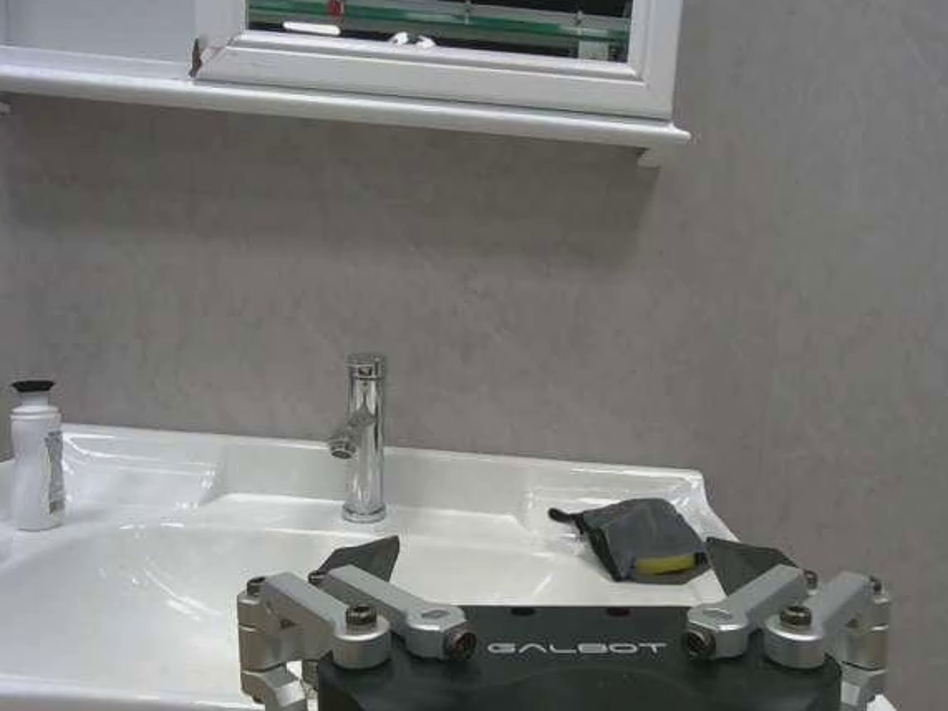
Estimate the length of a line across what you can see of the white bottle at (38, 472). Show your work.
Real size ~ 14.8 cm
Opposite edges: (38, 380), (38, 529)
Apparent size = 529 - 380 = 149 px
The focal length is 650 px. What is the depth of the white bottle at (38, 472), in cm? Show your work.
Distance = focal length * real size / apparent size = 650 * 14.8 / 149 = 64.6 cm
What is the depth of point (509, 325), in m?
0.791
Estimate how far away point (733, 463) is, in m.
0.822
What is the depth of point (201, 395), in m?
0.799
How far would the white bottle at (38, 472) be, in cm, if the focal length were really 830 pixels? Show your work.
Distance = focal length * real size / apparent size = 830 * 14.8 / 149 = 82.4 cm
